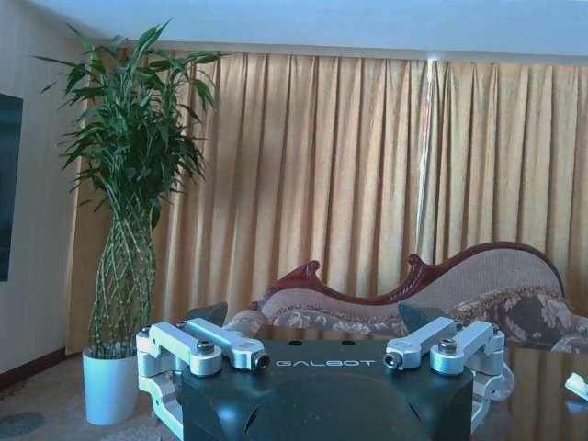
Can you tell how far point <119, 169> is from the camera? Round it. 1.9 metres
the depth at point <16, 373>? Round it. 2.2 metres
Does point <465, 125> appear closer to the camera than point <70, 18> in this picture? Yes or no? no
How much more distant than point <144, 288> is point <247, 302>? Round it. 0.5 metres
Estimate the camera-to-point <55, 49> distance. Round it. 2.4 metres
